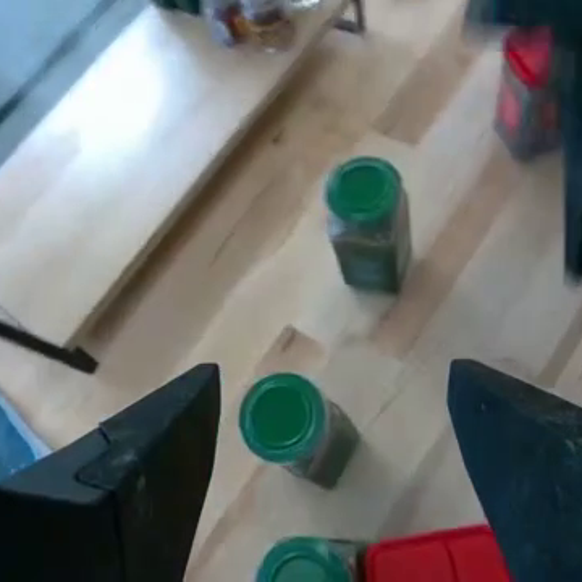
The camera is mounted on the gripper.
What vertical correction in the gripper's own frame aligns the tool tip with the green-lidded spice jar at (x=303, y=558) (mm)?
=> Down 132 mm.
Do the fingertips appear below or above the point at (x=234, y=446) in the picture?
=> Above.
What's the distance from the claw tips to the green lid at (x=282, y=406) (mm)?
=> 154 mm.
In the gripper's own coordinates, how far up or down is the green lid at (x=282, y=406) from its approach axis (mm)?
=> Down 85 mm.
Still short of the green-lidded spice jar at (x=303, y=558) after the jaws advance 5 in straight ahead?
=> No.
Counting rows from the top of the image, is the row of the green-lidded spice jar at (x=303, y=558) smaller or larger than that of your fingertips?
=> Larger.
